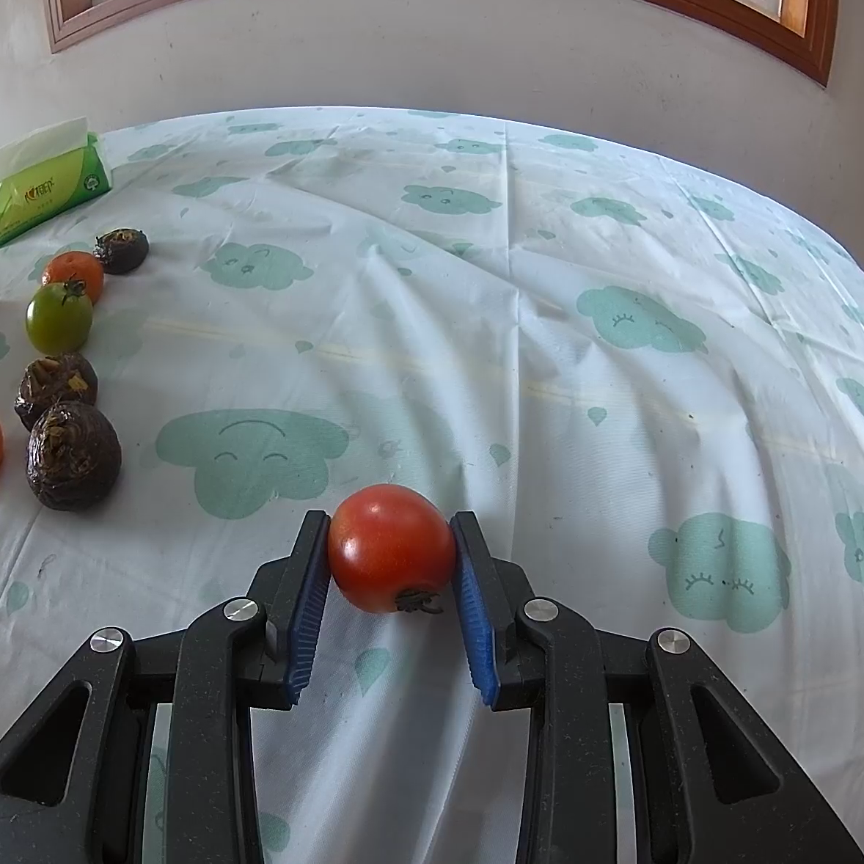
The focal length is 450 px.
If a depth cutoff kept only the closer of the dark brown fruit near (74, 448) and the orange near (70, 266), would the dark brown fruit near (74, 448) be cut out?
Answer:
no
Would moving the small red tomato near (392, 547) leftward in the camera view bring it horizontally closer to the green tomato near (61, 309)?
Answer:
yes
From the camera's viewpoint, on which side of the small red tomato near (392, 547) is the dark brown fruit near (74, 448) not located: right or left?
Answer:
right
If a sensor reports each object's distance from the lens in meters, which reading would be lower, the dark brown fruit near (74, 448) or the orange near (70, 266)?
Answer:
the dark brown fruit
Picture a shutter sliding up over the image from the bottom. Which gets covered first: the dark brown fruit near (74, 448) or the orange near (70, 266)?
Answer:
the dark brown fruit
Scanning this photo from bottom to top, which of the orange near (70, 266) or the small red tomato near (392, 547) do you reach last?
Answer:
the orange
